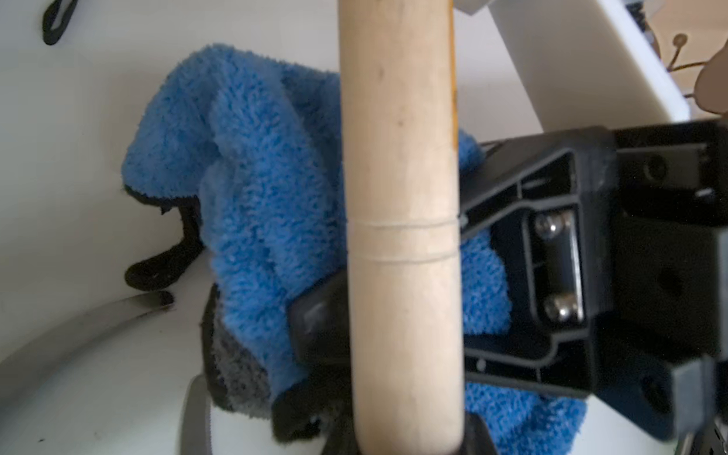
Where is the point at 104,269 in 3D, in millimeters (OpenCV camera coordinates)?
(-116, 17, 194)

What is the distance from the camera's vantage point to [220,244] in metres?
0.095

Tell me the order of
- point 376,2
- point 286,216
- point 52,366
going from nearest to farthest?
point 376,2, point 286,216, point 52,366

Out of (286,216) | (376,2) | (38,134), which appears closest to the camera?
(376,2)

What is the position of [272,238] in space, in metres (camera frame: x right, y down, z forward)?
(-0.020, 0.002, 0.093)

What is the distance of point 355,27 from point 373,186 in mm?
26

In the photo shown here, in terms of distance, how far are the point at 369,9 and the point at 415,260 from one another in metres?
0.042

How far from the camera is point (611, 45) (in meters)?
0.103

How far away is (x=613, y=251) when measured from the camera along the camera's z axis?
0.325ft

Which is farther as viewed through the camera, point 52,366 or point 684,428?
point 52,366

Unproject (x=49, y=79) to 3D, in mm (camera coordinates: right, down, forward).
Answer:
(-153, -69, 209)

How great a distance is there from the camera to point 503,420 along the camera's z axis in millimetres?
115

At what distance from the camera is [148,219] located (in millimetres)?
209

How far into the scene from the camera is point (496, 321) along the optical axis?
0.103 m

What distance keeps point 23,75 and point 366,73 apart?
0.216 m

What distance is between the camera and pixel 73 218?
194mm

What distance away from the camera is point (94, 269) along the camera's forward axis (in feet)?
0.629

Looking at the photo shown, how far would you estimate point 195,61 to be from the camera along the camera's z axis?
106 millimetres

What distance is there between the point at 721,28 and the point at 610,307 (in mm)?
599

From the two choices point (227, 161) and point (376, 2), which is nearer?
point (376, 2)

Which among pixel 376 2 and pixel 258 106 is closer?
pixel 376 2

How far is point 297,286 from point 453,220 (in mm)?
40
